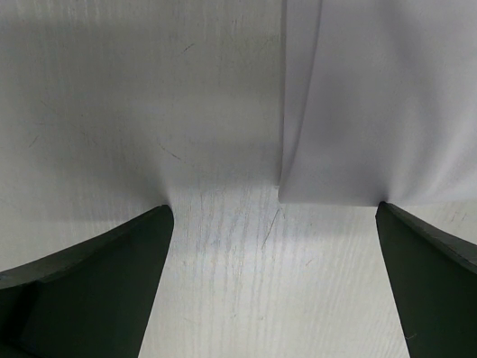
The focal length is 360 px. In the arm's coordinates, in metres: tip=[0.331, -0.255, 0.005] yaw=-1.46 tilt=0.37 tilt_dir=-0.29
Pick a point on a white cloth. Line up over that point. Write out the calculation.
White cloth: pixel (423, 96)
Going straight down, the gripper lands at: (264, 209)
Offset right in the image ≈ 0.056 m
Offset up in the image ≈ 0.050 m
Image right, in the arm's axes = (cos(yaw), sin(yaw)) = (cos(-1.46), sin(-1.46)) = (0.111, -0.994)
Image up, in the arm's axes = (-sin(yaw), cos(yaw)) = (0.994, 0.111)
Move = offset right × image right + offset up × image up = 0.056 × (0.111, -0.994) + 0.050 × (0.994, 0.111) = (0.056, -0.050) m
Target = tip + move = (0.331, -0.255) + (0.056, -0.050) = (0.387, -0.305) m
Length of the move = √(0.056² + (-0.050)²) = 0.075 m
Lined up to begin with (within 0.02 m)? 0.075 ≥ 0.02, so no
